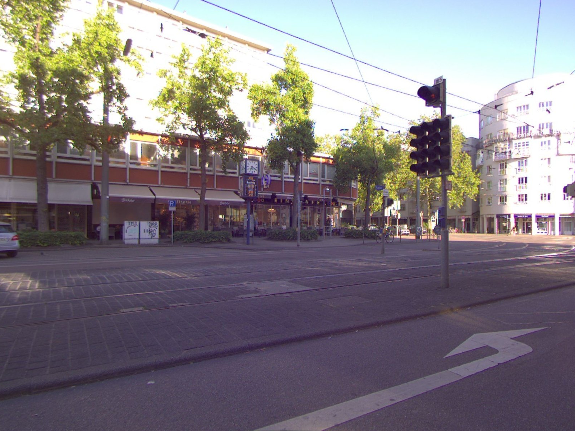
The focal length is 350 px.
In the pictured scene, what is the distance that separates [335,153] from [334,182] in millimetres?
2752

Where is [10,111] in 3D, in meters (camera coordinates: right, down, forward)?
(-15.33, -5.52, 19.63)

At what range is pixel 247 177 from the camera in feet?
75.1

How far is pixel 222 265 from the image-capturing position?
34.9 feet

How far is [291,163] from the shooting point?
29.1 metres

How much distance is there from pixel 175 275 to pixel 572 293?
8635mm

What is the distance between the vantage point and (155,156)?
89.4 ft

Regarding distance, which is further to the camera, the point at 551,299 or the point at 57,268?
the point at 57,268

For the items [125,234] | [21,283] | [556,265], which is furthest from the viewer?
[125,234]

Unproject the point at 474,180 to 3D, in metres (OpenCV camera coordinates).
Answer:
(32.89, -5.88, 62.13)

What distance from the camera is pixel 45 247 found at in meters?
18.1

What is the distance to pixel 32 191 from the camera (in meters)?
22.4

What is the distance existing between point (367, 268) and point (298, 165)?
2533 cm

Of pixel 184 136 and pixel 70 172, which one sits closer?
pixel 70 172

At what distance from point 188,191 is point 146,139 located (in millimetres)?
4915

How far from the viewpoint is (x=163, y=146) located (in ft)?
90.6

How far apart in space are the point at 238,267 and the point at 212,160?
20.9 metres

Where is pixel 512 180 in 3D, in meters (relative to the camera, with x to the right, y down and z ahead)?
(38.19, -5.80, 60.09)

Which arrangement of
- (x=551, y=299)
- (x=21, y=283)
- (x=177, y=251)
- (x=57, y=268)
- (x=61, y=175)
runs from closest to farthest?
(x=551, y=299)
(x=21, y=283)
(x=57, y=268)
(x=177, y=251)
(x=61, y=175)

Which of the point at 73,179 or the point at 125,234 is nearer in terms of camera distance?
the point at 125,234

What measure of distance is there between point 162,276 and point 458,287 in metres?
6.68

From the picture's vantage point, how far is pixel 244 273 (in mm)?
8998

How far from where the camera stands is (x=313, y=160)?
35691 millimetres
